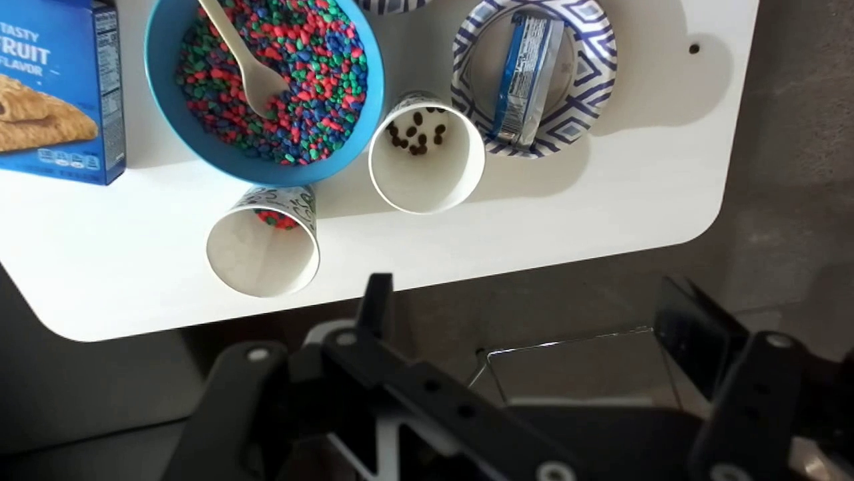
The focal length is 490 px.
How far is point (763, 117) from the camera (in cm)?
134.4
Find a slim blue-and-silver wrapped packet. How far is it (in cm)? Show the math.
Pixel: (526, 77)
Endpoints: (502, 78), (548, 88)
Apparent size = √((548 − 502)² + (88 − 78)²) = 47 px
Actual size ≈ 4.2 cm
Distance from the camera = focal length × actual size ÷ apparent size = 490 × 4.2 ÷ 47 = 43.8 cm
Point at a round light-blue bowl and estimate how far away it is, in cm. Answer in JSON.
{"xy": [260, 172], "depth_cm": 41.8}
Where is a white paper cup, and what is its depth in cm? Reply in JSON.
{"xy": [253, 258], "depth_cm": 44.3}
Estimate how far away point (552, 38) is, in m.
0.422
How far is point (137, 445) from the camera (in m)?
0.997
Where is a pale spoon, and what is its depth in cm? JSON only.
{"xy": [259, 83], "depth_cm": 40.4}
